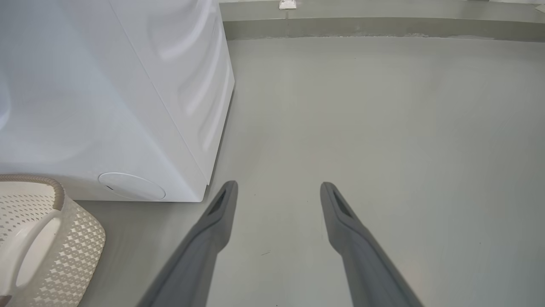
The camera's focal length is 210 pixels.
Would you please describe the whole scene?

The view looks down on a mostly bare, smooth grey floor, with two dark gripper fingers reaching in from the bottom edge. On the left is part of a large white appliance, with a light-coloured basket with a handle in front of it. A raised grey ledge runs along the far side of the floor.

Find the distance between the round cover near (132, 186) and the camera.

34.8 centimeters.

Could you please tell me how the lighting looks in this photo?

Fairly bright, soft and even.

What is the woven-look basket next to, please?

The basket is next to the large white appliance.

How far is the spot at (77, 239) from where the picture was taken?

Roughly 30.3 centimeters.

